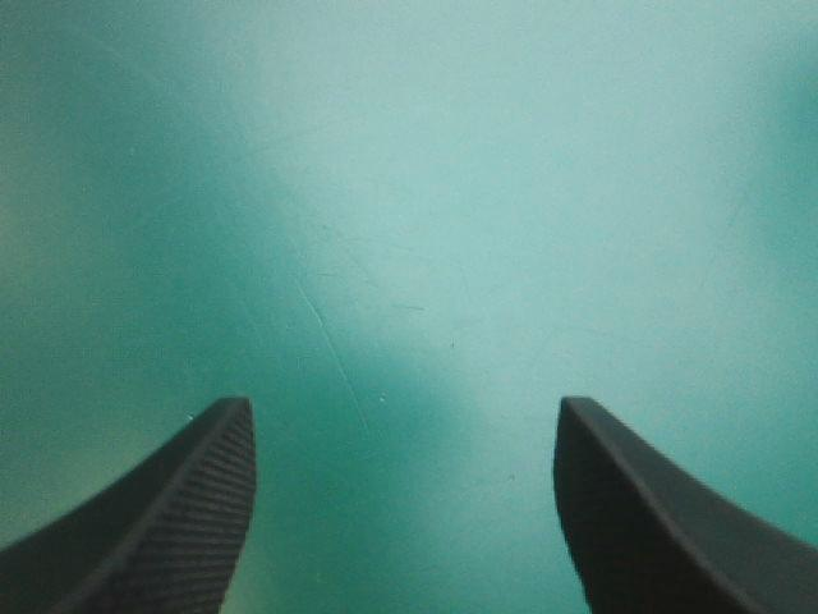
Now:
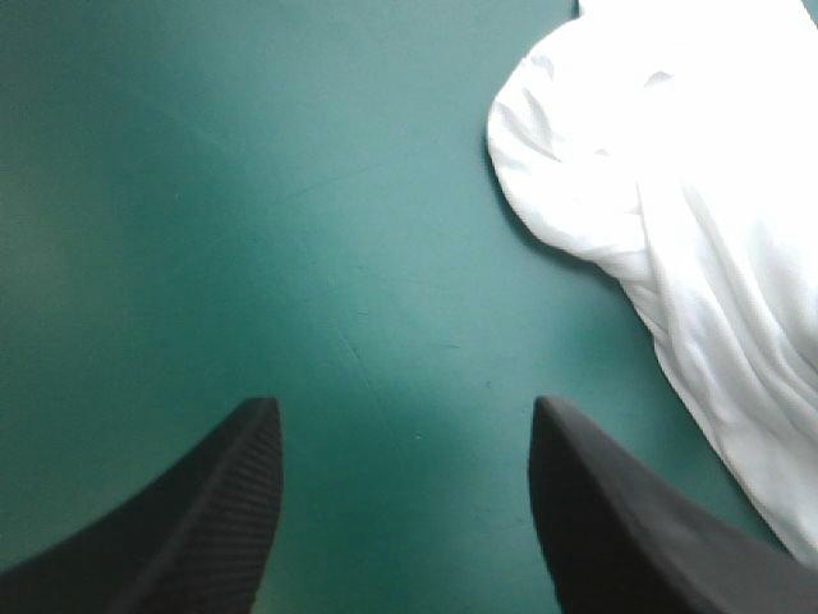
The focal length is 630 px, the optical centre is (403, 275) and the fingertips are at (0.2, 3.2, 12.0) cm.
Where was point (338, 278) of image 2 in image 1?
[301, 237]
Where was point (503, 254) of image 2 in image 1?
[470, 213]
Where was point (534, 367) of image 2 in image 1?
[500, 327]
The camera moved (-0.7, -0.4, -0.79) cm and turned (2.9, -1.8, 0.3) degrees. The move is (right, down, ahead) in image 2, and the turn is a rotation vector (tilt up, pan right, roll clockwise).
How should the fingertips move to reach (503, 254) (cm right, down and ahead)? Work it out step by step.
Same point in image 1: (470, 213)
Lens distortion: small, but there's too little parallax to triangulate reliably
Depth ≈ 31.1 cm
Right of the camera = (x − centre x) × depth / focal length = (503 − 403) × 31.1 / 630 = 4.9 cm
Down from the camera = (y − centre y) × depth / focal length = (254 − 275) × 31.1 / 630 = -1.0 cm
Offset = (right, down, depth) − fingertips = (4.9, -1.0, 31.1) − (0.2, 3.2, 12.0) = (4.7, -4.2, 19.1) cm
Between the fingers? no
